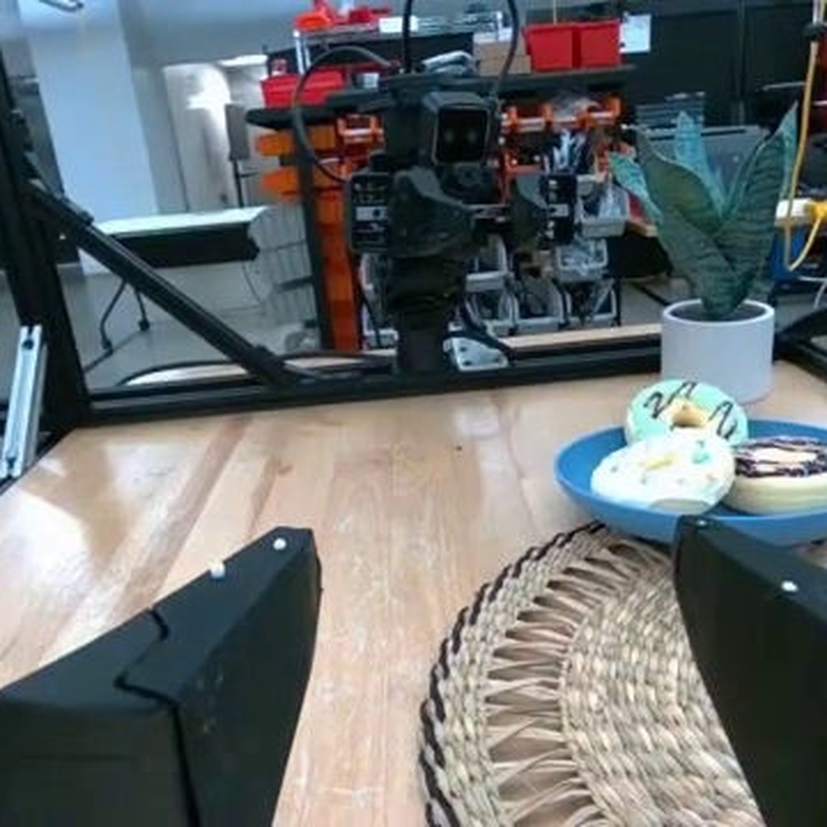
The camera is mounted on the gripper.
The green-frosted donut at (678, 403) lies roughly 44.2 centimeters from the fingertips.
